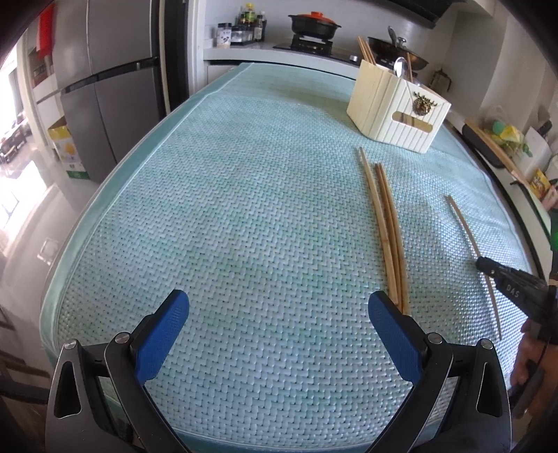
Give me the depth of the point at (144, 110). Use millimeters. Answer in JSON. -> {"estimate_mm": 709}
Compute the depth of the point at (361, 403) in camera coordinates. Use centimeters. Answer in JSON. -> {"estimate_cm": 10.3}
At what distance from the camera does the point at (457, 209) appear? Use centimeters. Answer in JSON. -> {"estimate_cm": 24.5}
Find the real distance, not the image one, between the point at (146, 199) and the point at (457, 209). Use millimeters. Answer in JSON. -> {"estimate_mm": 411}
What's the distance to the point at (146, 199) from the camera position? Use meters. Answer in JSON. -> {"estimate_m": 0.186}
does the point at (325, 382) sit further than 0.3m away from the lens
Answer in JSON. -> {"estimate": false}
